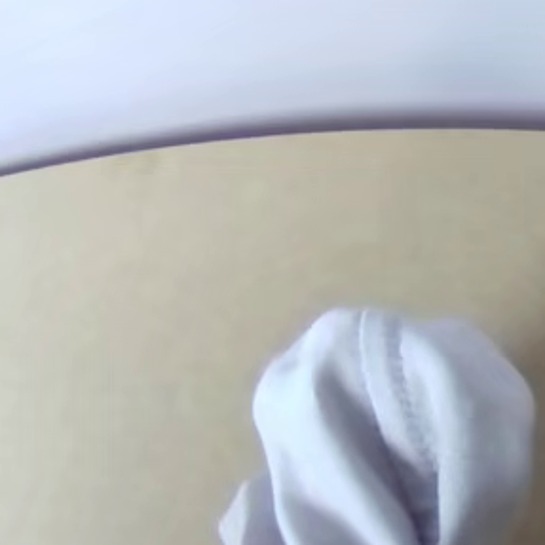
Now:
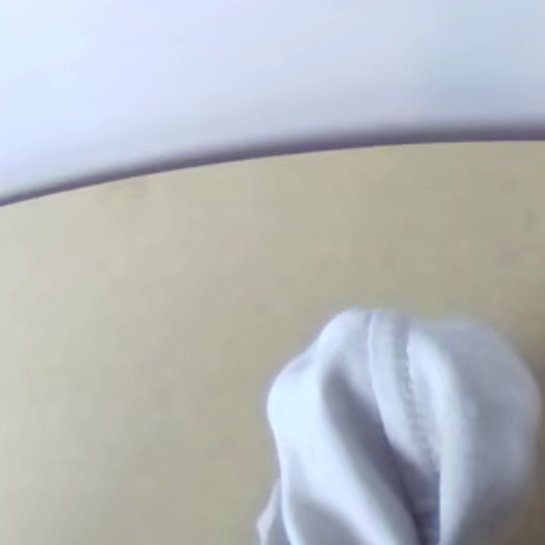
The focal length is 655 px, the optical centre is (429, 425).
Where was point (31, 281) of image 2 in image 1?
[30, 258]
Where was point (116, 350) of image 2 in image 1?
[120, 335]
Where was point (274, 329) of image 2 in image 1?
[290, 319]
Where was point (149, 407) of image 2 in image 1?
[153, 397]
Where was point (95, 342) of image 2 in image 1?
[97, 326]
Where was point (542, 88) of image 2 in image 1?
out of view
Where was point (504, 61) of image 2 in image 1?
[543, 47]
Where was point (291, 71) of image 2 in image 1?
[317, 45]
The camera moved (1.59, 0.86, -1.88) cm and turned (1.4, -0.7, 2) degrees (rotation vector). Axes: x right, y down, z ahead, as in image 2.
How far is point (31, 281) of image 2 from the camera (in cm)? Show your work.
In image 1: (30, 258)
Lens distortion: too large to triangulate
Estimated depth: about 38.5 cm
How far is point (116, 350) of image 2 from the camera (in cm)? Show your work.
In image 1: (120, 335)
Lens distortion: too large to triangulate
Estimated depth: about 36.1 cm
